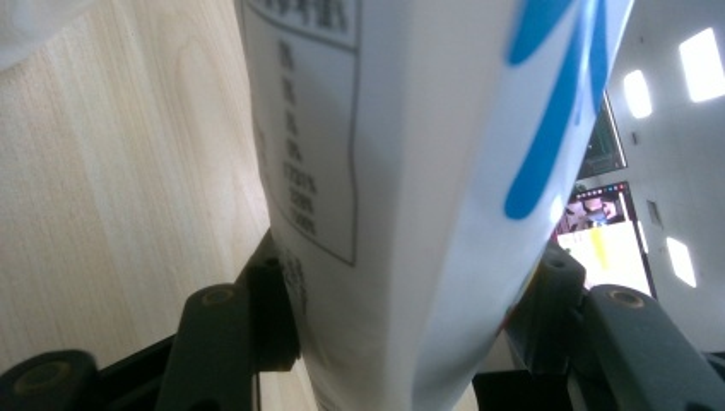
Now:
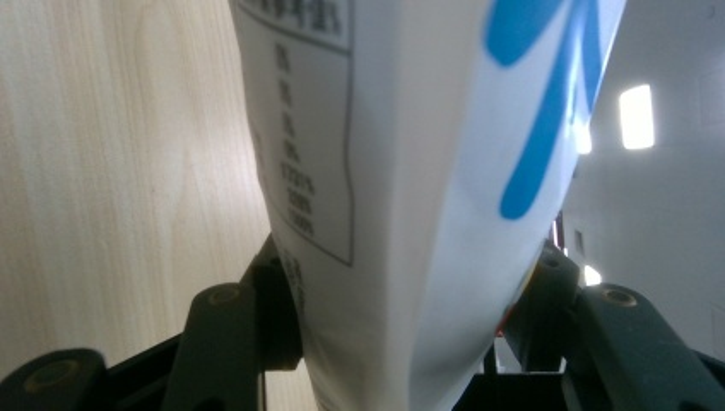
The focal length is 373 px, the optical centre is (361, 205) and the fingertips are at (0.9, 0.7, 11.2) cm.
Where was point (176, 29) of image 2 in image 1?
[213, 66]
